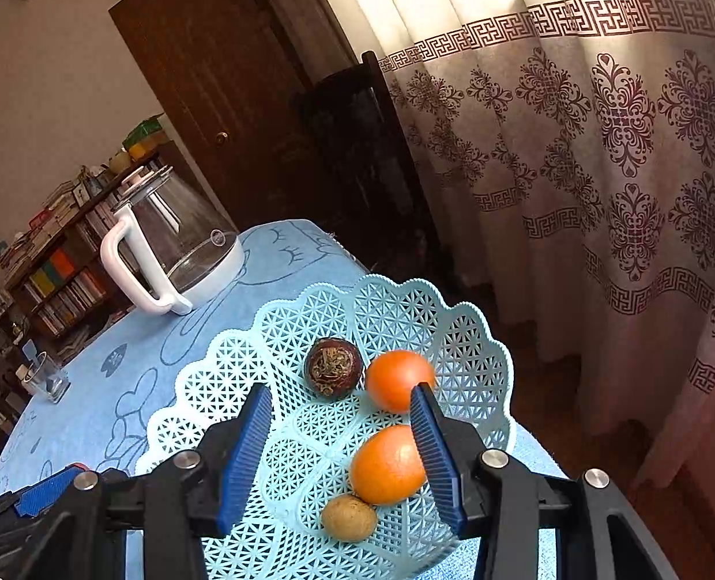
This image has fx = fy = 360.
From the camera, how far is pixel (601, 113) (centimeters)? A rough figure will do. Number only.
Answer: 31
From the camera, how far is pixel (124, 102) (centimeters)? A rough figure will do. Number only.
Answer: 149
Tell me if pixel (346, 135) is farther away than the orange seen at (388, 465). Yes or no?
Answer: Yes.
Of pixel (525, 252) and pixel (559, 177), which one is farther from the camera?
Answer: pixel (525, 252)
